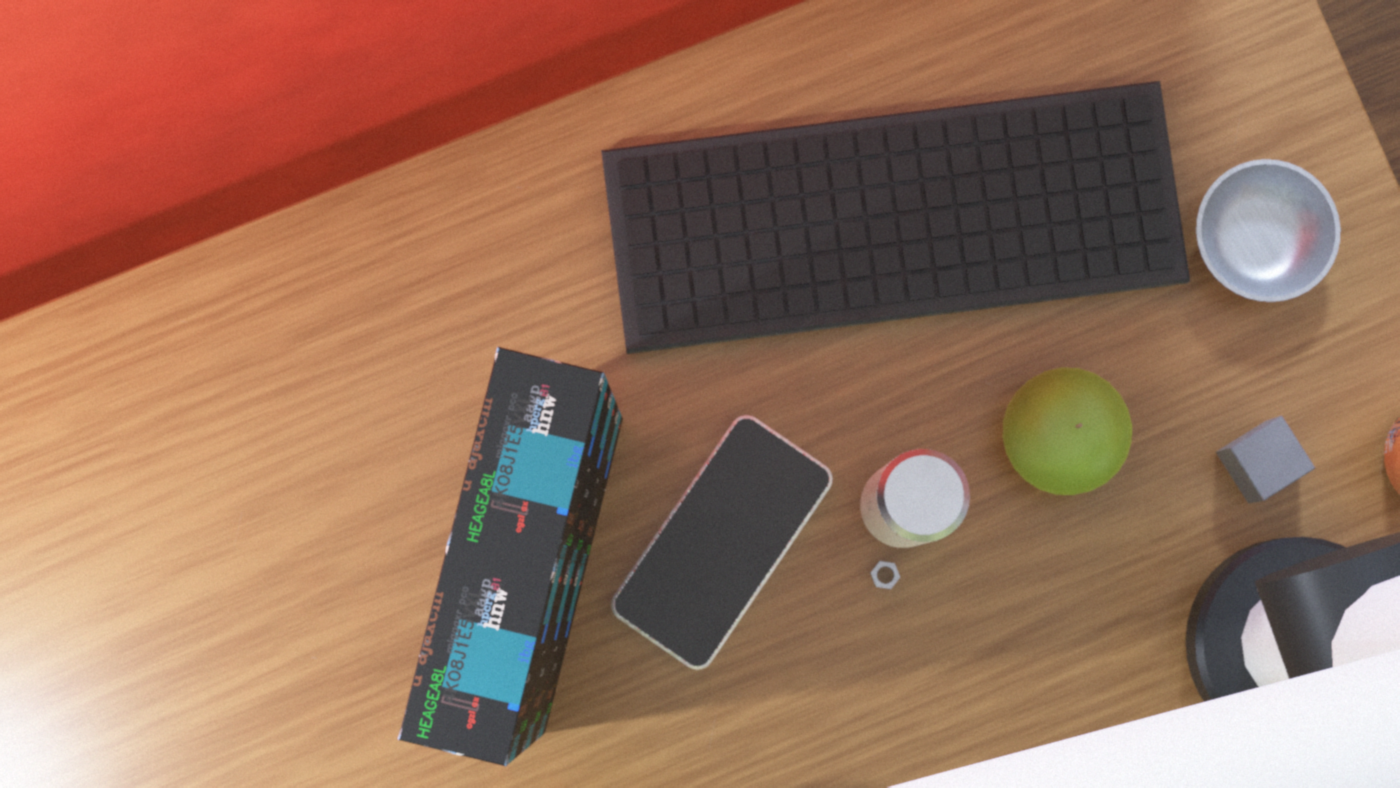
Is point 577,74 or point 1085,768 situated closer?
point 1085,768

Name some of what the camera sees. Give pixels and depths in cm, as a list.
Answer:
- phone (721, 542): 134.8 cm
- bowl (1268, 230): 137.2 cm

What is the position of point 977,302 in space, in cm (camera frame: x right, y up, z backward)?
(17.4, 5.7, -135.7)

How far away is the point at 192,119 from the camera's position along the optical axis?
1350 millimetres

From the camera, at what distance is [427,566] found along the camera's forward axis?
135.5 centimetres

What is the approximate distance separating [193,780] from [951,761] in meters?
0.47

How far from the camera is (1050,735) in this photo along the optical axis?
1345mm

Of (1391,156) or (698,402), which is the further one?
(1391,156)

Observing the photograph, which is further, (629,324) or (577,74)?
(577,74)

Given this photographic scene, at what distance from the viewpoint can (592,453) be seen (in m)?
1.15

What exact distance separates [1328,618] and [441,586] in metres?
0.47

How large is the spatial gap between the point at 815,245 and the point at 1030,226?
136 millimetres

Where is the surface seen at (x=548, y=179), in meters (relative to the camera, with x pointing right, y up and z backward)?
(-0.097, 0.137, -1.379)

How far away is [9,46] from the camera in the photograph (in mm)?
1112

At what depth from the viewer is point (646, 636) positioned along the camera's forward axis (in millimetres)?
1344

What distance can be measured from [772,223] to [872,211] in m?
0.06

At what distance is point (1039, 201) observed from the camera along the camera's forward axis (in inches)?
53.56

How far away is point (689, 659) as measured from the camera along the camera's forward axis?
134.1 centimetres
